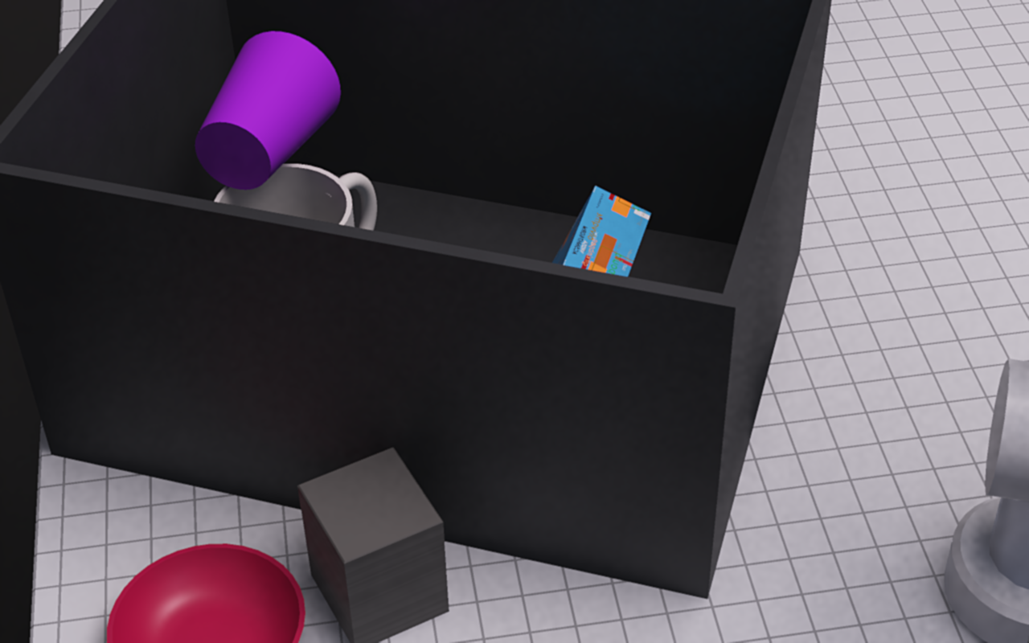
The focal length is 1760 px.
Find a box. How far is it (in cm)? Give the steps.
Location: (375, 547)
Edge pixels: (344, 467), (409, 628)
Apparent span = sqrt((409 - 344)^2 + (628 - 467)^2) = 174 px
True span ≈ 9.6 cm
Distance = focal length * true span / apparent span = 1760 * 9.6 / 174 = 97.1 cm
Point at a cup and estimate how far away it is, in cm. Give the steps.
Location: (266, 109)
Edge pixels: (202, 165), (318, 49)
Apparent span = sqrt((318 - 202)^2 + (165 - 49)^2) = 164 px
True span ≈ 10.3 cm
Distance = focal length * true span / apparent span = 1760 * 10.3 / 164 = 110.5 cm
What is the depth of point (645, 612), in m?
0.96
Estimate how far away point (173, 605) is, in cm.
96.6
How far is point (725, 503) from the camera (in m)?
0.97
